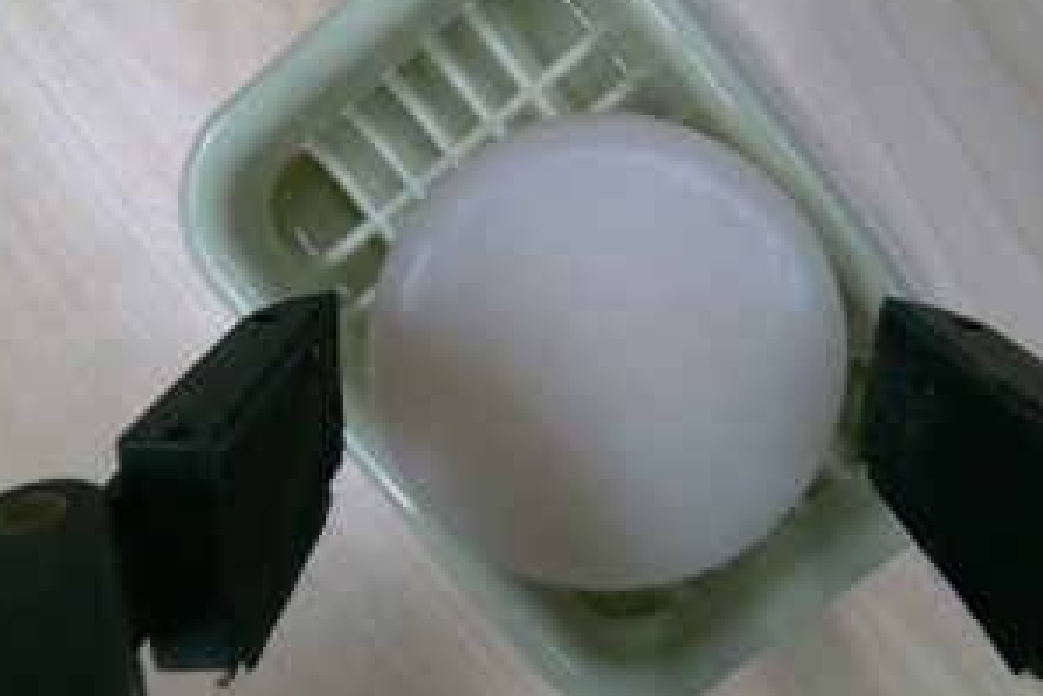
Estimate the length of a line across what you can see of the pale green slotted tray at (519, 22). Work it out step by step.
Actual size ≈ 12.2 cm
Opposite edges: (341, 6), (820, 604)
Apparent size = √((820 - 341)² + (604 - 6)²) = 766 px
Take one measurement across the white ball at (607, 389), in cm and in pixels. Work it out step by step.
Actual size ≈ 6.4 cm
Opposite edges: (607, 117), (607, 589)
Apparent size = 589 - 117 = 472 px
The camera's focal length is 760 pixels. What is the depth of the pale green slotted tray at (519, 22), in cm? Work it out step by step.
Depth = focal length · actual size / apparent size = 760 · 12.2 / 766 = 12.1 cm
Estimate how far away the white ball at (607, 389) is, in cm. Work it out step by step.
Depth = focal length · actual size / apparent size = 760 · 6.4 / 472 = 10.3 cm
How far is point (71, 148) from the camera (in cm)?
15.2
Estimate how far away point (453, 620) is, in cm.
16.0
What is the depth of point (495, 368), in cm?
9.9
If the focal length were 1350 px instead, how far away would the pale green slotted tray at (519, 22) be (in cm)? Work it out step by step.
Depth = focal length · actual size / apparent size = 1350 · 12.2 / 766 = 21.5 cm
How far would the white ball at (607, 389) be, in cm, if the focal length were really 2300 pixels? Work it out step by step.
Depth = focal length · actual size / apparent size = 2300 · 6.4 / 472 = 31.2 cm
